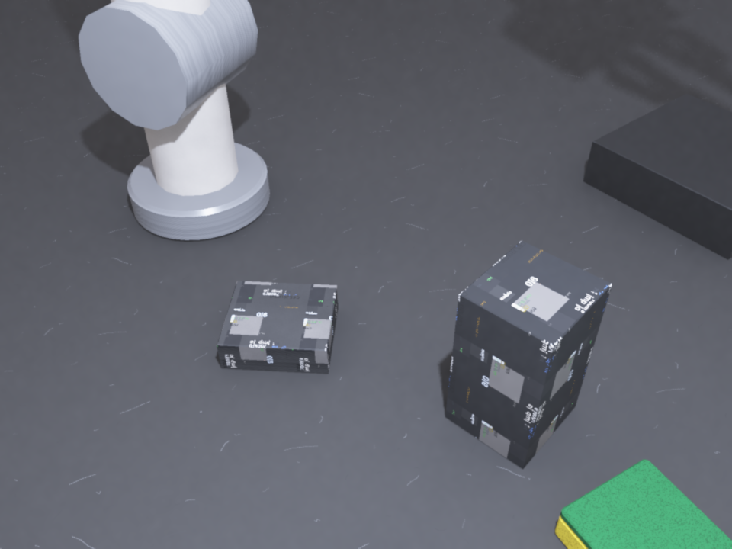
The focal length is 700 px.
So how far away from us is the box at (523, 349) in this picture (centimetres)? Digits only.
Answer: 42
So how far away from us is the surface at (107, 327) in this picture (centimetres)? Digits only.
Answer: 59
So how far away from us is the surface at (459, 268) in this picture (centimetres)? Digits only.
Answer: 64
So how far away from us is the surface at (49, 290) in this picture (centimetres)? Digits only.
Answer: 62
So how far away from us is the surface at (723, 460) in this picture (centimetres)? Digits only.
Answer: 49
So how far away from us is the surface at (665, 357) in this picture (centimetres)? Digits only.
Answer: 56
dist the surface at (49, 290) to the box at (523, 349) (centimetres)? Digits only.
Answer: 43
